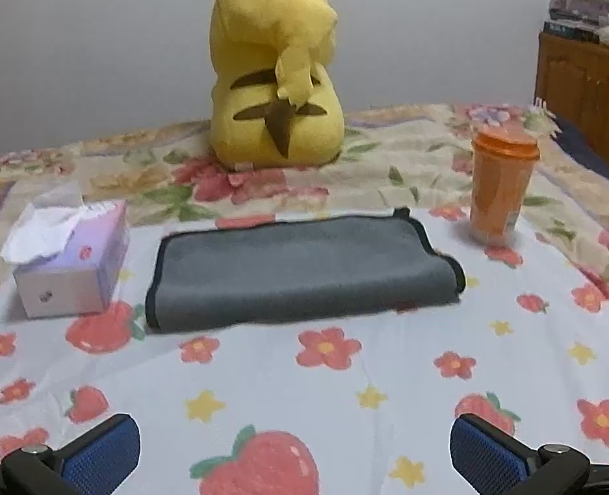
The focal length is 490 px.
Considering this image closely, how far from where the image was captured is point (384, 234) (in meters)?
0.559

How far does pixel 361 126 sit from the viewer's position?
104.1 cm

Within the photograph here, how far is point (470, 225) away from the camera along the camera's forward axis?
59.2 centimetres

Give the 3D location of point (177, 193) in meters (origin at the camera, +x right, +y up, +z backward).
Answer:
(-0.200, 0.088, -0.747)

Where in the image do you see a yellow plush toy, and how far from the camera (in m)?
(278, 72), 0.746 m

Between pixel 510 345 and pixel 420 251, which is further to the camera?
pixel 420 251

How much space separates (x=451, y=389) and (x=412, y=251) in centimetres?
20.1

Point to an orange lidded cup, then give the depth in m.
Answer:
(499, 192), 0.536 m

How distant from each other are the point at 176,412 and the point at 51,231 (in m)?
0.253

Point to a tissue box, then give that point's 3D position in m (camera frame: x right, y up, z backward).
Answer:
(70, 273), at (-0.222, -0.020, -0.423)

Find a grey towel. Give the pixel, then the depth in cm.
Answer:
[301,273], 48.1 cm

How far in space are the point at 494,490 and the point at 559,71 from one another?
2.088 metres

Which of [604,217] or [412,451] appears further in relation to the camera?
[604,217]

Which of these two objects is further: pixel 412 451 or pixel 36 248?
pixel 36 248

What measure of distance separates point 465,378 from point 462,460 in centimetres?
26.1

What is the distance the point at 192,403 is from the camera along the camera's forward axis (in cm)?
34.7

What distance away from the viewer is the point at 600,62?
1.469 metres

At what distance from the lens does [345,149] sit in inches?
36.74

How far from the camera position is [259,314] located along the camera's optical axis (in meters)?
0.434

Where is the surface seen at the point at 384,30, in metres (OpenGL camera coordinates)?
(0.309, 0.856, -1.743)

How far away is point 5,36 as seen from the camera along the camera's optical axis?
145.2 cm
